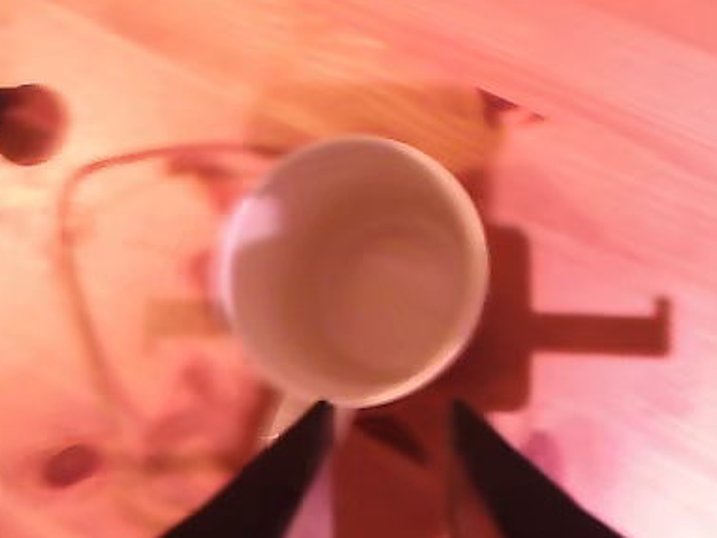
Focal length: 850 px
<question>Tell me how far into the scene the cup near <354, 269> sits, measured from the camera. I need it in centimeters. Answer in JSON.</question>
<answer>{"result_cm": 34.0}</answer>
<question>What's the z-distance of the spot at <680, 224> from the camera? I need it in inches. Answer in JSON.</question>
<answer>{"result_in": 12.3}</answer>
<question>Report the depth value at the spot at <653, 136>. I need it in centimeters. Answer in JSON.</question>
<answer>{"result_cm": 31.9}</answer>
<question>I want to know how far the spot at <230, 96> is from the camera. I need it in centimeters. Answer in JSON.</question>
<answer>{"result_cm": 36.2}</answer>
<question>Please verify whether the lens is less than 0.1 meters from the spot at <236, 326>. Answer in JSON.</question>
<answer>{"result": false}</answer>
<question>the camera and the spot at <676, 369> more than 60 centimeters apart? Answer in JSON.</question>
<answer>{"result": false}</answer>
